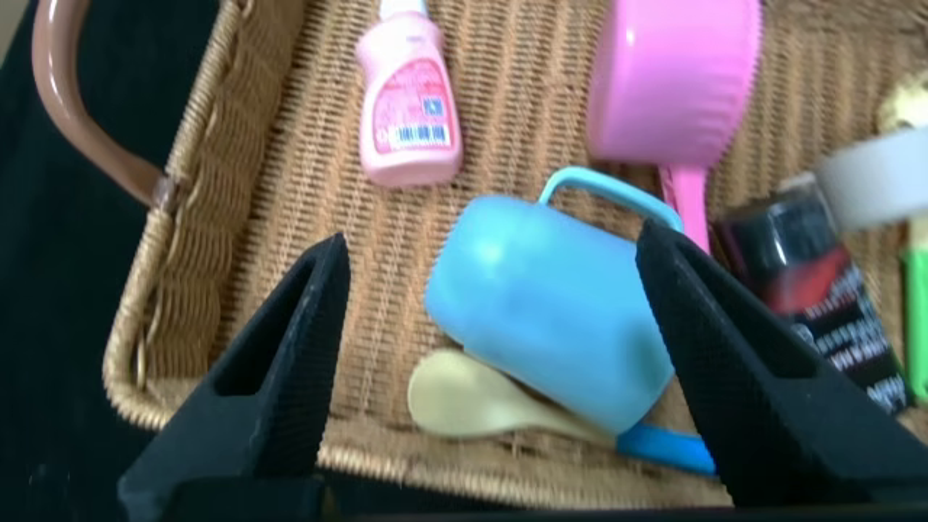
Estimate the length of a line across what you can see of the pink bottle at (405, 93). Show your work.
Actual span ≈ 4.7 cm
Edge pixels: (365, 95), (451, 91)
Span in the image = √((451 − 365)² + (95 − 91)²) = 86 px
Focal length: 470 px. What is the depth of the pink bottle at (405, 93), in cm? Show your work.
Distance from the camera = focal length × actual span ÷ span in the image = 470 × 4.7 ÷ 86 = 25.7 cm
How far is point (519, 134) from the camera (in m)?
0.276
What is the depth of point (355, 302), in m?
0.256
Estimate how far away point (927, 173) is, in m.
0.215
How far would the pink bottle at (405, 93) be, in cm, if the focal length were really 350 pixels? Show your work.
Distance from the camera = focal length × actual span ÷ span in the image = 350 × 4.7 ÷ 86 = 19.1 cm
